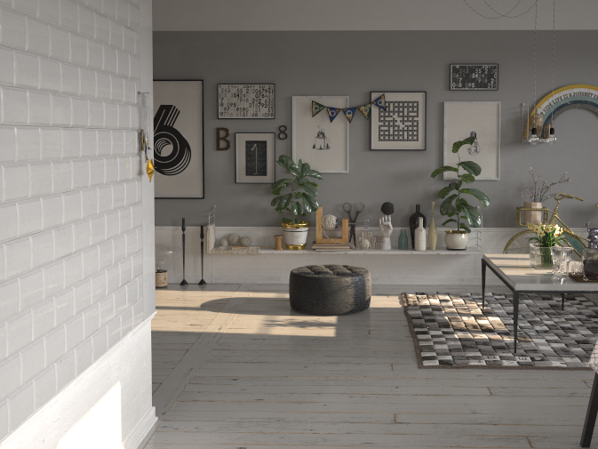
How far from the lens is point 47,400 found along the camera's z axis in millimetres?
2821

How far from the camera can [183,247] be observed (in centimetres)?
821

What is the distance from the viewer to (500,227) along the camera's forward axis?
26.5 feet

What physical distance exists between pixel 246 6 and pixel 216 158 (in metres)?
1.60

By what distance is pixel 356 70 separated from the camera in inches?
315

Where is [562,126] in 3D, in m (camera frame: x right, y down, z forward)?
(2.71, -1.00, 7.90)

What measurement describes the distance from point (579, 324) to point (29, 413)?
15.9ft

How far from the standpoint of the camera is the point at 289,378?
5048 mm

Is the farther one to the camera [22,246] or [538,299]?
[538,299]

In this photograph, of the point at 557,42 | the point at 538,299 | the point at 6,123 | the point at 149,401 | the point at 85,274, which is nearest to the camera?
the point at 6,123

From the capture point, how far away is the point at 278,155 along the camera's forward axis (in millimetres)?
8160

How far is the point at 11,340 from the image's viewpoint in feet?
8.27

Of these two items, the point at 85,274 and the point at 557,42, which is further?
the point at 557,42

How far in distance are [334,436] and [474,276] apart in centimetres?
444

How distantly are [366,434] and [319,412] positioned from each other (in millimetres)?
417

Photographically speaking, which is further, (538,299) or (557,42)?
(557,42)

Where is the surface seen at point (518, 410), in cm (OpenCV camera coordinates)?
(123, 104, 441)

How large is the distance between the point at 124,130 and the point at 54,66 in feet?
2.88

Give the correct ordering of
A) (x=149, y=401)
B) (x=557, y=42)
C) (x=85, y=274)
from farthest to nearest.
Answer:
(x=557, y=42) → (x=149, y=401) → (x=85, y=274)

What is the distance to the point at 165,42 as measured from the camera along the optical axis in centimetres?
812

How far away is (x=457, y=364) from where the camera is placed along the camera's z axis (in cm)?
521

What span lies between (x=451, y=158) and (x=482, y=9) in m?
1.55

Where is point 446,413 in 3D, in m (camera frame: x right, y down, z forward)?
(0.82, 1.04, 4.37)
